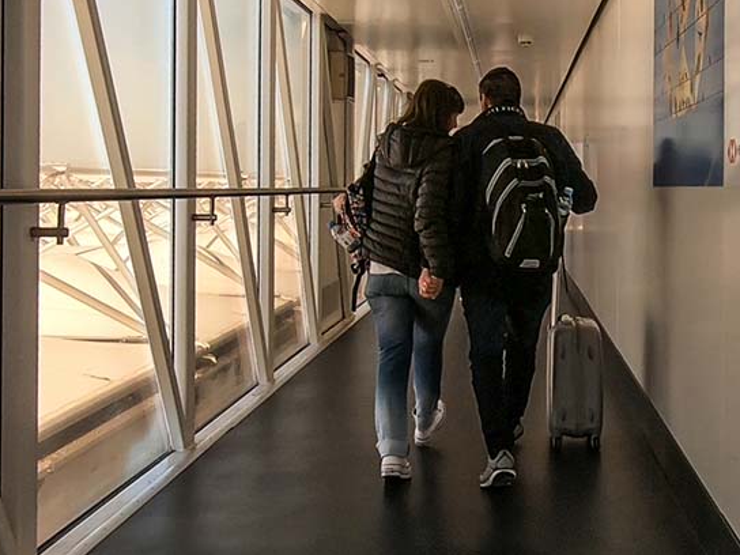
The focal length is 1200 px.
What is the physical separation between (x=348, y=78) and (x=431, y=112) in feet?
20.3

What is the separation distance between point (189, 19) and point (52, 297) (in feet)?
7.00

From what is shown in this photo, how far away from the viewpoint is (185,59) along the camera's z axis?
581 centimetres

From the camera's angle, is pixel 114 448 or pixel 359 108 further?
pixel 359 108

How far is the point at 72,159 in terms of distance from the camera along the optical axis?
448cm

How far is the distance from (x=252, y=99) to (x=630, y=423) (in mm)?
3419

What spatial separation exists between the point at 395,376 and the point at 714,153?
5.20 feet

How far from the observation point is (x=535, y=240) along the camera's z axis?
4.54 m

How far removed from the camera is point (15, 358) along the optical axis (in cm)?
353

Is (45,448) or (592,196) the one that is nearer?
(45,448)

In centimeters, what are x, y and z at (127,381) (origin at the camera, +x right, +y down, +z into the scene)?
(-102, 44, 511)

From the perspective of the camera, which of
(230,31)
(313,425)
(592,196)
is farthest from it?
(230,31)

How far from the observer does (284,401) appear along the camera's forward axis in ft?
22.3

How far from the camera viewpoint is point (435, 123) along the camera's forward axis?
4681mm

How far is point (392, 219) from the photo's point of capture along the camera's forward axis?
470 centimetres

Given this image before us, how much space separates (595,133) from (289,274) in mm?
2806

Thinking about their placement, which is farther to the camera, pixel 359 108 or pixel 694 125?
pixel 359 108

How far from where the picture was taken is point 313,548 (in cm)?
384

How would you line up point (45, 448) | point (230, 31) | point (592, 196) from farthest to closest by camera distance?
point (230, 31)
point (592, 196)
point (45, 448)

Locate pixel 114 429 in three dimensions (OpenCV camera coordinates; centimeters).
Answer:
(-103, 61, 488)

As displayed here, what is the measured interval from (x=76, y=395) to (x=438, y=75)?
1075 centimetres

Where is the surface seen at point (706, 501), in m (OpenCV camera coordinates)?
(1.11, 0.74, 3.90)

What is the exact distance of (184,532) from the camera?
4.07 metres
